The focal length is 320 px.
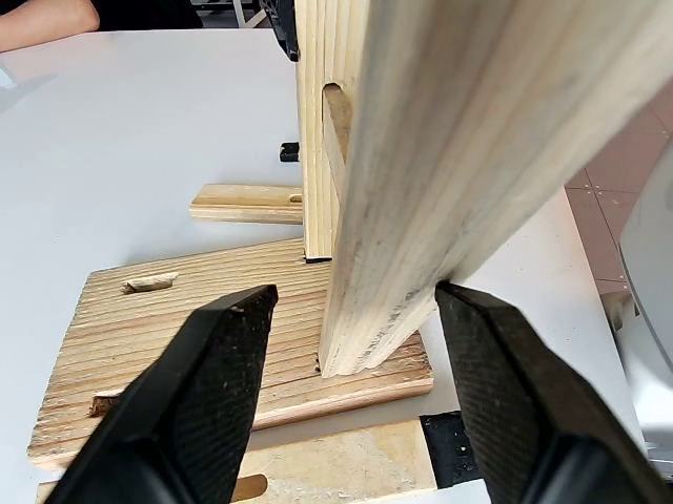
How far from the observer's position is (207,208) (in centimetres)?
29.1

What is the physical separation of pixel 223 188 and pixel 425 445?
0.275 m

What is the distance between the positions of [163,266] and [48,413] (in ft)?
0.361

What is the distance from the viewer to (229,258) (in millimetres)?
248

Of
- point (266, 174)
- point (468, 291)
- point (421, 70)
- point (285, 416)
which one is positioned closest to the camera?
point (421, 70)

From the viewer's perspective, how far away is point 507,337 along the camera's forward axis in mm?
63

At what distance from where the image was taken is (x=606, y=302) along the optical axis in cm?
25.4

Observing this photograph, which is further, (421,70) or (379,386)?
(379,386)

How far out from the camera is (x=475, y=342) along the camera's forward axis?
71 millimetres

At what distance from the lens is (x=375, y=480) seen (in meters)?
0.167

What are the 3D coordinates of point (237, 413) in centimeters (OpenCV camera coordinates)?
(-2.5, 3.2, 7.3)

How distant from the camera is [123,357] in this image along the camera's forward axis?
198mm

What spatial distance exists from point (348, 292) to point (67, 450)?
0.187 metres

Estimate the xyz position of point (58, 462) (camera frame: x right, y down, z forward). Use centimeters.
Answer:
(-15.6, 10.3, 17.0)

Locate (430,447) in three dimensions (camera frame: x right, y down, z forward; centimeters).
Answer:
(4.6, 9.5, 17.2)

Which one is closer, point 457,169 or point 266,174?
point 457,169

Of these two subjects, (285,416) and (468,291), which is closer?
(468,291)

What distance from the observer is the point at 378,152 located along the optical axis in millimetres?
61

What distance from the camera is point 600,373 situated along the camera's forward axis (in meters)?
0.224

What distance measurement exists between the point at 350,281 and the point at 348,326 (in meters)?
0.031

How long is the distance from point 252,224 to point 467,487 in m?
0.258

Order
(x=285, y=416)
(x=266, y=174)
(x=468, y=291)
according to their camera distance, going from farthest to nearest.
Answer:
(x=266, y=174)
(x=285, y=416)
(x=468, y=291)
